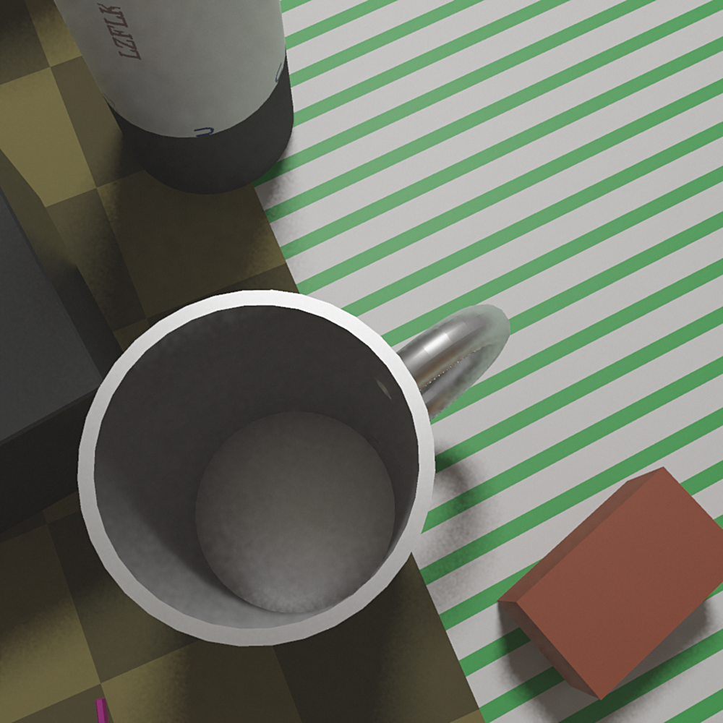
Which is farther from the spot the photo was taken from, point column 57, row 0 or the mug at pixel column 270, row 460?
the mug at pixel column 270, row 460
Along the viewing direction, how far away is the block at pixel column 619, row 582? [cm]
about 24.0 cm
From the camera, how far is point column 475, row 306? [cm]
about 20.0 cm
